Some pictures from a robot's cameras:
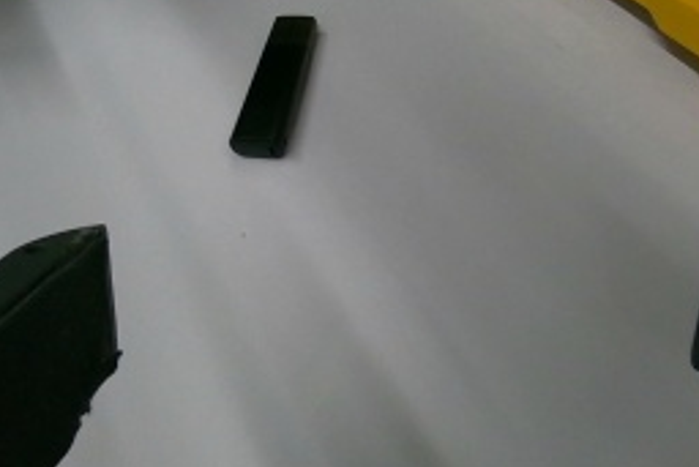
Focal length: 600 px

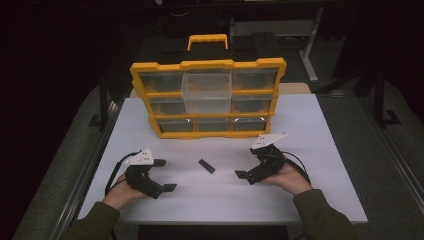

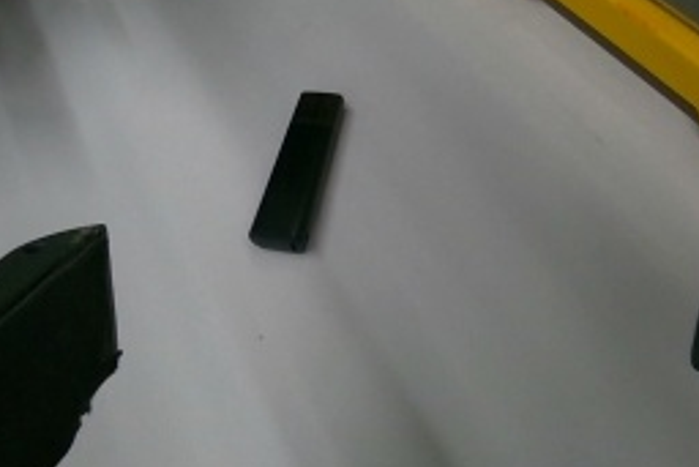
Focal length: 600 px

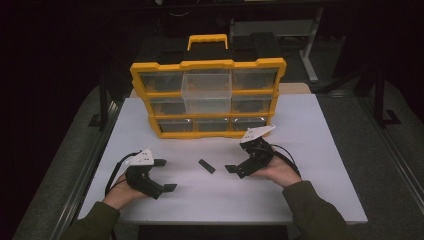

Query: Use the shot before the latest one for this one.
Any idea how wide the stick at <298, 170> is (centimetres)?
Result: Around 1.8 cm, I'd say.
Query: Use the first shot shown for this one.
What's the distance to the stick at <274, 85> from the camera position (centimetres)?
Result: About 20.4 cm.
